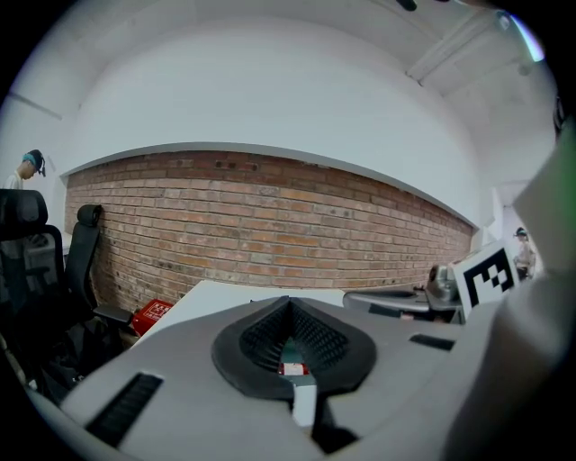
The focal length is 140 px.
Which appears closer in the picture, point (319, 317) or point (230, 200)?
point (319, 317)

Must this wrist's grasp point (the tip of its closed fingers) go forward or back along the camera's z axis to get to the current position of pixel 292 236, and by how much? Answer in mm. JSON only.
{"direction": "forward", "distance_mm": 588}

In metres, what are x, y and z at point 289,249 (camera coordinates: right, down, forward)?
(0.008, 0.103, 0.700)

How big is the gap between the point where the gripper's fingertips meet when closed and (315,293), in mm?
667

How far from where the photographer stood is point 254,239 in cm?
67.3

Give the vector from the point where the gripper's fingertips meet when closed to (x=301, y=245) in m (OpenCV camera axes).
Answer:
(0.061, 0.027, 0.597)

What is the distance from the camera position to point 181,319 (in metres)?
0.339

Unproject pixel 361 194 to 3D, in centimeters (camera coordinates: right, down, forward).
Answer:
(43.7, -21.0, 73.8)

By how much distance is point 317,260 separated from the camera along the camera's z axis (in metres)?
0.724

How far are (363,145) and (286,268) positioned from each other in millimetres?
758

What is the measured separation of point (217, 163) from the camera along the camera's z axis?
2.049 ft

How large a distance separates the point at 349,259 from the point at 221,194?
794 mm

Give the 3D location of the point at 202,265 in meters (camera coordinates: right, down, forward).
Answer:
(-0.458, 0.187, 0.644)

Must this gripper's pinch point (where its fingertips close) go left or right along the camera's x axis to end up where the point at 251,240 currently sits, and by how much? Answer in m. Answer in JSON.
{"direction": "left", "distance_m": 0.191}

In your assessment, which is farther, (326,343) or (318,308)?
(318,308)

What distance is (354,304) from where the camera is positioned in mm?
148

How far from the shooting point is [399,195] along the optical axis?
0.781 meters

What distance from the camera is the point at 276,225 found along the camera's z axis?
2.244ft

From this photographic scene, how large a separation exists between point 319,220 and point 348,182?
0.287 meters

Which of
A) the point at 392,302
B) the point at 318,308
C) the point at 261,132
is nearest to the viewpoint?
the point at 318,308

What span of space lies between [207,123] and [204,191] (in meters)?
0.331

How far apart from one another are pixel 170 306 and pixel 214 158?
888mm

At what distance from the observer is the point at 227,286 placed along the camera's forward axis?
637mm

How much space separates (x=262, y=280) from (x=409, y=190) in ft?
3.567

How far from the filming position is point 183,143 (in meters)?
0.477

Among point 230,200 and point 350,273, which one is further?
point 350,273

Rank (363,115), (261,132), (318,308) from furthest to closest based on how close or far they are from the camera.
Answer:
1. (363,115)
2. (261,132)
3. (318,308)
